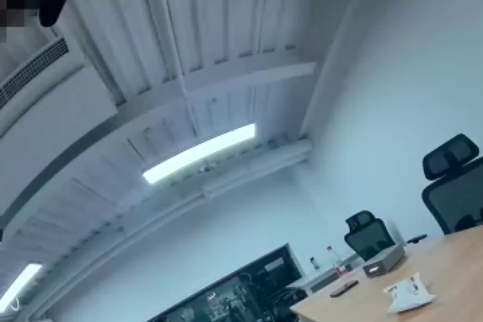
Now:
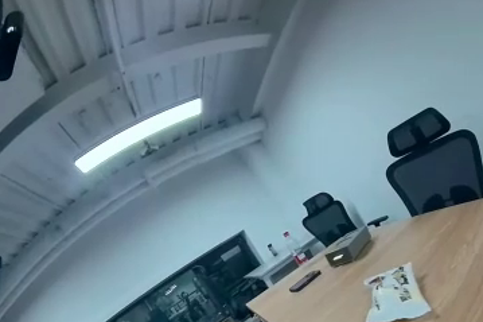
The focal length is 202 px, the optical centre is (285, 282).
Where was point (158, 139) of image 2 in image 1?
[215, 157]
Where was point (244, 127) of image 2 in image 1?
[292, 147]
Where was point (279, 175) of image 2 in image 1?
[323, 193]
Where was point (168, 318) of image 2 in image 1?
[211, 320]
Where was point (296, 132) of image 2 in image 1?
[340, 153]
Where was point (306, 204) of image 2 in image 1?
[348, 221]
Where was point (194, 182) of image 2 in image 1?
[245, 197]
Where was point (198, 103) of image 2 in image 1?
[252, 127]
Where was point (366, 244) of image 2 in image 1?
[400, 259]
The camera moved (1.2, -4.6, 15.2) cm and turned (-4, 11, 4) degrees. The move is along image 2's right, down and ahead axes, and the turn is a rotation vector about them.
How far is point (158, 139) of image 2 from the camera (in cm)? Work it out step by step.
In image 1: (215, 157)
Lens distortion: too large to triangulate
Estimated depth ≈ 218.7 cm
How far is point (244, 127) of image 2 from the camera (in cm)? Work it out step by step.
In image 1: (292, 147)
Lens distortion: too large to triangulate
Estimated depth ≈ 228.9 cm
